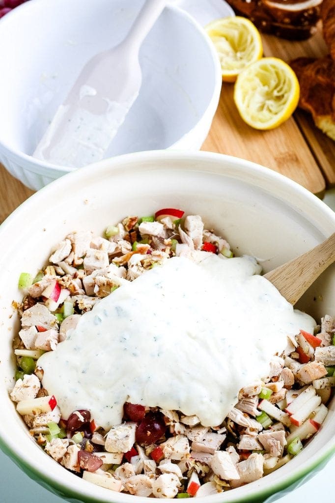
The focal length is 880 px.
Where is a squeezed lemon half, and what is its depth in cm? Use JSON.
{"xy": [266, 93], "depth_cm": 77.7}
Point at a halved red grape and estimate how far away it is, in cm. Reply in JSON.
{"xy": [151, 428], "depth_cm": 54.1}
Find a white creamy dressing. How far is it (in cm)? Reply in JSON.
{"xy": [173, 342], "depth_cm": 54.7}
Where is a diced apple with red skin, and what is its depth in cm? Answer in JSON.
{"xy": [103, 480], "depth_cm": 52.0}
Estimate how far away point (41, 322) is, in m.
0.575
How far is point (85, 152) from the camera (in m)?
0.692
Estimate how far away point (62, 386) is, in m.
0.550
